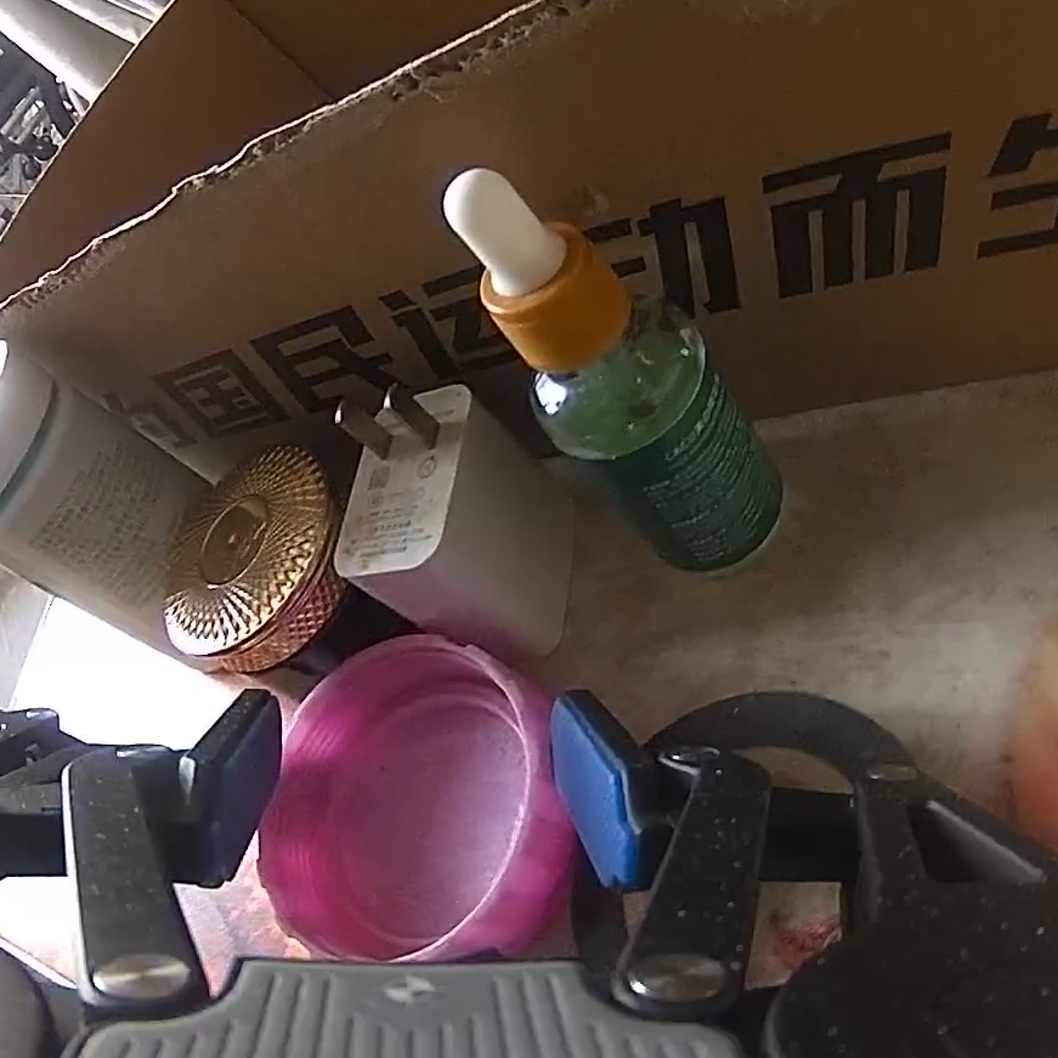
**Question:** A point further along the ray from the white plug past the dropper bottle at [629, 394] lies on which side of the dropper bottle at [629, 394], left or right?
**Answer:** right

**Question:** To centre the gold-lidded jar in a zoomed-in view, which direction should the image itself be dragged, right or left?
**Answer:** right

**Question:** Sliding the gold-lidded jar straight sideways out of the frame, which way is the shorter trip, right or left?
**Answer:** left

**Question:** If you packed items into a bag while scanning the picture left to right, would the dropper bottle at [629, 394] go in after the white plug?
**Answer:** yes

